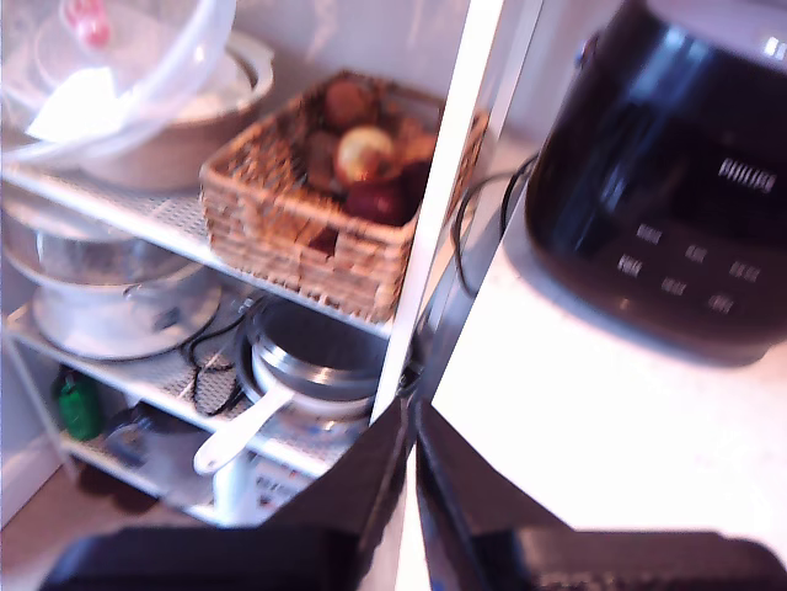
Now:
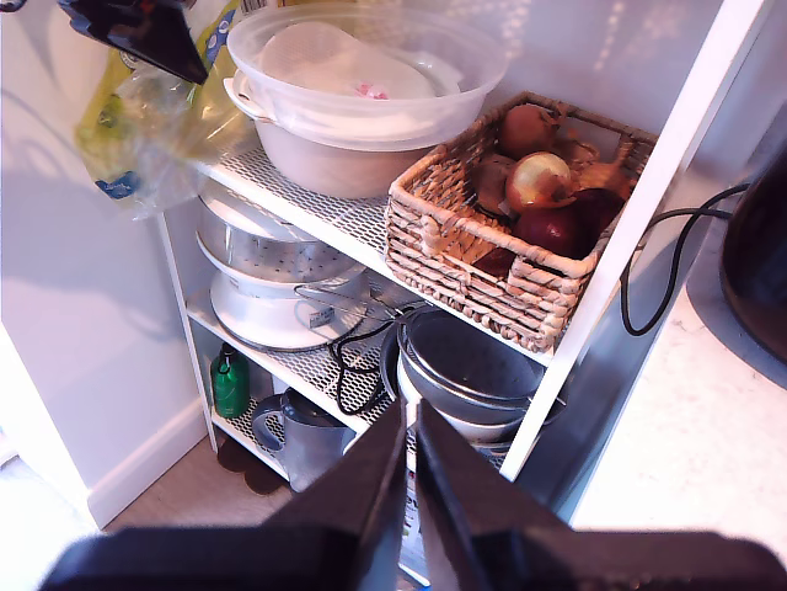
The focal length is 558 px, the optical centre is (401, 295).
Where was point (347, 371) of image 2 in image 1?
[202, 373]
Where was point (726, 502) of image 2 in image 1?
[538, 437]
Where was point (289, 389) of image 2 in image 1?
[140, 401]
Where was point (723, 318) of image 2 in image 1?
[535, 269]
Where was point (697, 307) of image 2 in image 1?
[514, 262]
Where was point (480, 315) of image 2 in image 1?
[317, 294]
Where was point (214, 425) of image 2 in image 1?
[67, 452]
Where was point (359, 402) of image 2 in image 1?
[218, 403]
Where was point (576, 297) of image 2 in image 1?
[402, 264]
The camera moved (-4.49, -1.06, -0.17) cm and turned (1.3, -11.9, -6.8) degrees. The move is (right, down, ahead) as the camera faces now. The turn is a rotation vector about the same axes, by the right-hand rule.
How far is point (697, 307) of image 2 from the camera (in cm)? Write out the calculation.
Same point in image 1: (514, 262)
Lens distortion: small
Without the rotation = (514, 262) rotated by (-1.3, 11.9, 6.8) degrees = (644, 295)
Shift in x = 644 - 697 = -53 px
Pixels from centre = 644 - 401 = 243 px
Depth = (focal length · move right - pixels from centre · move ahead) / shift = (558 · (-4.49) - 243 · (-0.17)) / (-53) = (-2505.42 - (-41.31)) / (-53) = -2464.11 / (-53) = 46.5 cm
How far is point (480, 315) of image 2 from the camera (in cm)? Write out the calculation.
Same point in image 1: (317, 294)
Lens distortion: small
Without the rotation = (317, 294) rotated by (-1.3, 11.9, 6.8) degrees = (433, 304)
Shift in x = 433 - 480 = -47 px
Pixels from centre = 433 - 401 = 32 px
Depth = (focal length · move right - pixels from centre · move ahead) / shift = (558 · (-4.49) - 32 · (-0.17)) / (-47) = (-2505.42 - (-5.44)) / (-47) = -2499.98 / (-47) = 53.2 cm
